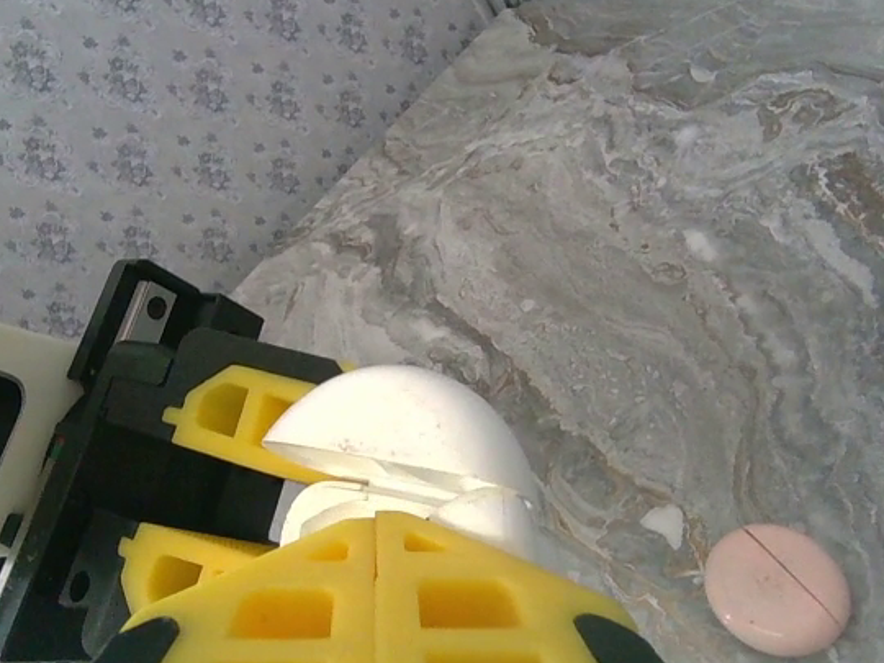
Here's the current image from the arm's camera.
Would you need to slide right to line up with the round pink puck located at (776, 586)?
yes

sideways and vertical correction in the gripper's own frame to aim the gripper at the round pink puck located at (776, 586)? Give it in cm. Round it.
16 cm right; 13 cm down

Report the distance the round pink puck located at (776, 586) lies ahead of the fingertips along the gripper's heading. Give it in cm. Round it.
around 11 cm

